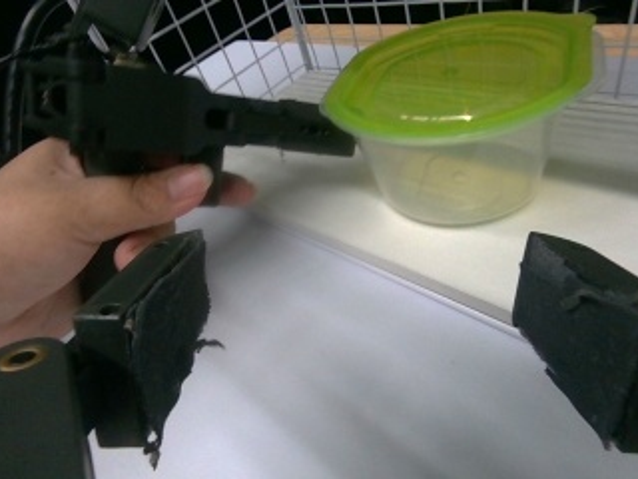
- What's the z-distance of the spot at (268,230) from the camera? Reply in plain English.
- I'd say 261 mm.
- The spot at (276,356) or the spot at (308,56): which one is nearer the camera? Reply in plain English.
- I'd say the spot at (276,356).
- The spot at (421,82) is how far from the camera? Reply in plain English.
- About 197 mm from the camera.
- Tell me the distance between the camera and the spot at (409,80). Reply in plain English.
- It's roughly 199 mm from the lens.
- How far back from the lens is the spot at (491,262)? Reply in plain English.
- Roughly 181 mm from the viewpoint.
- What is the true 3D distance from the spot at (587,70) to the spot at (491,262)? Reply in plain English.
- Just about 79 mm.
